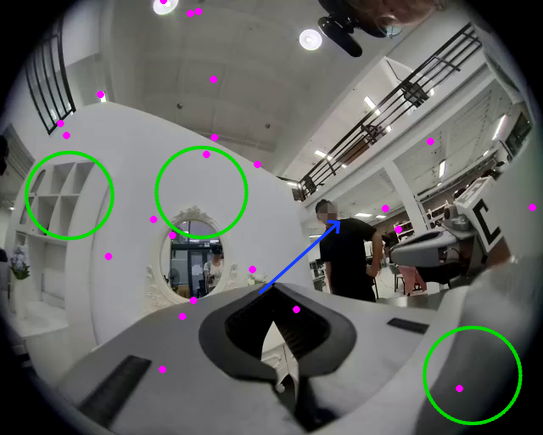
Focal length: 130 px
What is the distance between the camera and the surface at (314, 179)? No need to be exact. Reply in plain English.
That's 3.9 m.

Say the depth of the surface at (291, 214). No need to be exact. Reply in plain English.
Estimated at 1.4 m.

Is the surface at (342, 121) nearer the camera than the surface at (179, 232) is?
No.

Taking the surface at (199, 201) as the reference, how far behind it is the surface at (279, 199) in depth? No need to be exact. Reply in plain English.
Estimated 0.4 m.

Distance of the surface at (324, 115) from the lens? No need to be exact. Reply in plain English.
The depth is 3.5 m.

